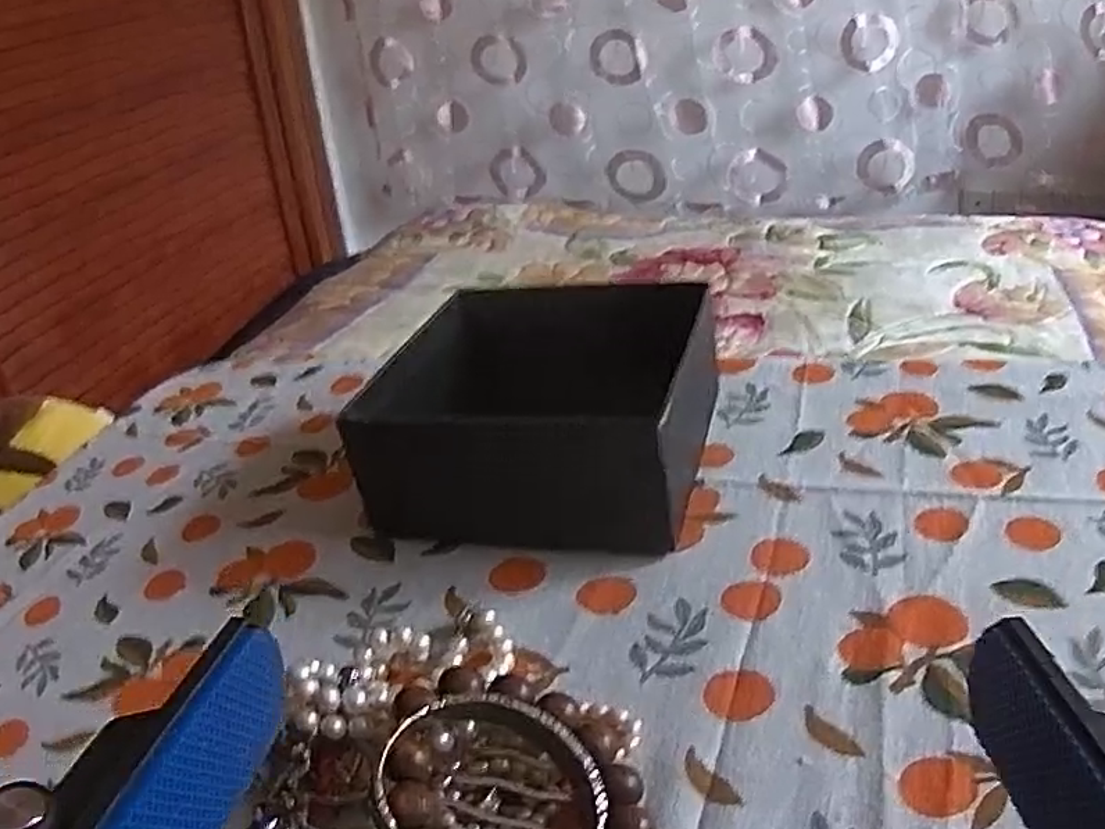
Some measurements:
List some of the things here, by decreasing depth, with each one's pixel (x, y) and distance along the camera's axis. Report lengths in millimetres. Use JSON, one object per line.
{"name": "black open box", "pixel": [690, 385], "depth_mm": 330}
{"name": "white pearl necklace", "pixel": [353, 699], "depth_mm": 220}

